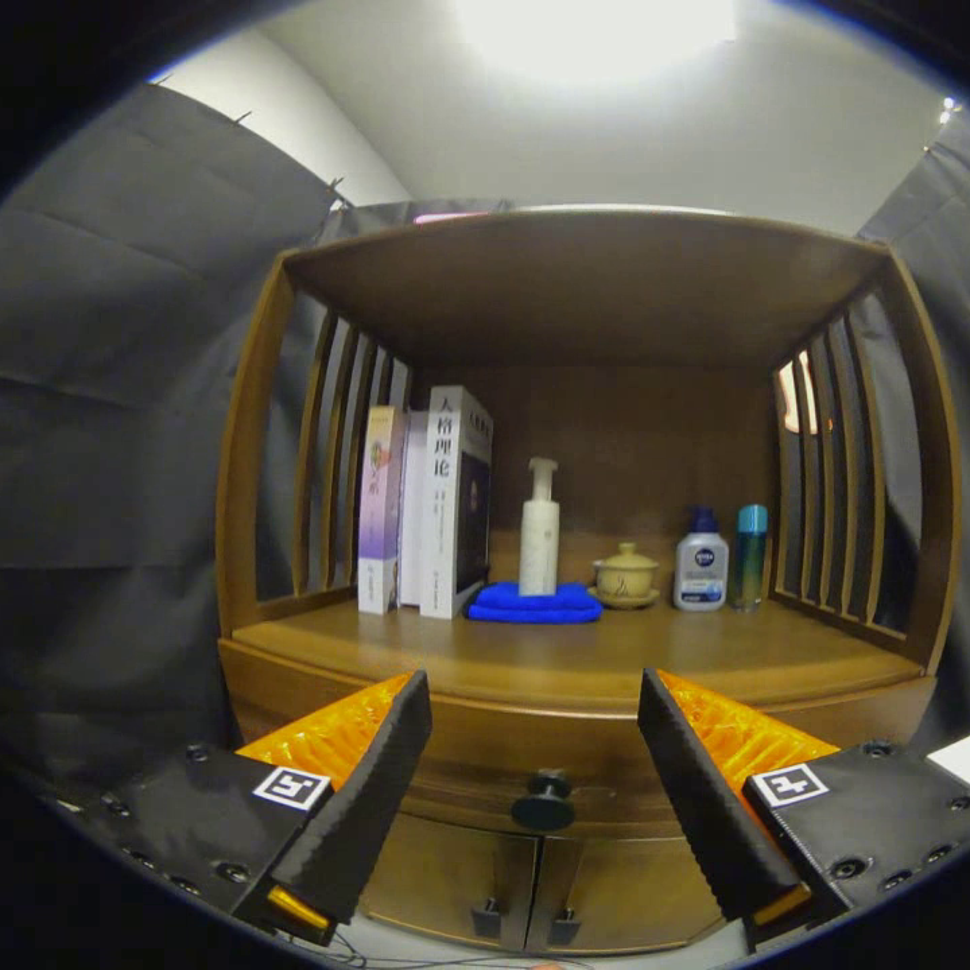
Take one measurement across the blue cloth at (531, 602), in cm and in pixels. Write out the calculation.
True span: about 12.7 cm
Opposite edges: (472, 602), (598, 602)
Apparent span = 598 - 472 = 126 px
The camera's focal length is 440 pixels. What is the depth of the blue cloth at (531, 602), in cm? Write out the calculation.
Distance from the camera = focal length * true span / apparent span = 440 * 12.7 / 126 = 44.3 cm
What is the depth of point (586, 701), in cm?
24.0
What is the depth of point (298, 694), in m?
0.256
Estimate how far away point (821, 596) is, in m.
0.402
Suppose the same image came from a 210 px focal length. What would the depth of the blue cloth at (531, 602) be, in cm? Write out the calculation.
Distance from the camera = focal length * true span / apparent span = 210 * 12.7 / 126 = 21.2 cm
